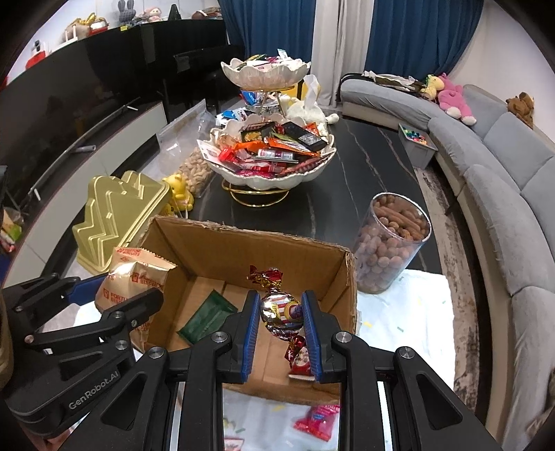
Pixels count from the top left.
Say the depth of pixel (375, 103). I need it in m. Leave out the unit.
1.285
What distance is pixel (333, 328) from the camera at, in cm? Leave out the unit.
8.4
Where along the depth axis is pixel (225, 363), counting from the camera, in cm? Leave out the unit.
6.6
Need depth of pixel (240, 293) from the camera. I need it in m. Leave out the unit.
0.325
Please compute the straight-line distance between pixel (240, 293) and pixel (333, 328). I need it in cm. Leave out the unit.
26.0
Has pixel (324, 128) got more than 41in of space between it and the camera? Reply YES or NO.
NO
